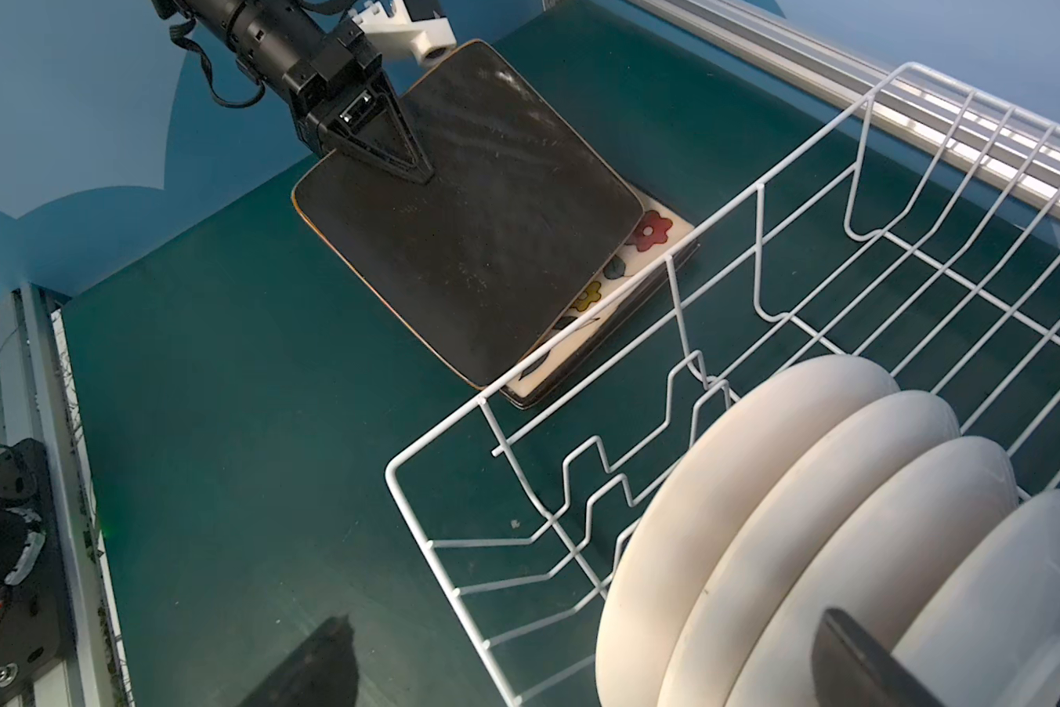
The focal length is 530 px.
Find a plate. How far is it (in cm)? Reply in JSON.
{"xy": [743, 455], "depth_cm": 18.8}
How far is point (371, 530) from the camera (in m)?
0.390
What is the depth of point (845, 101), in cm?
44.4
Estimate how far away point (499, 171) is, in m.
0.402
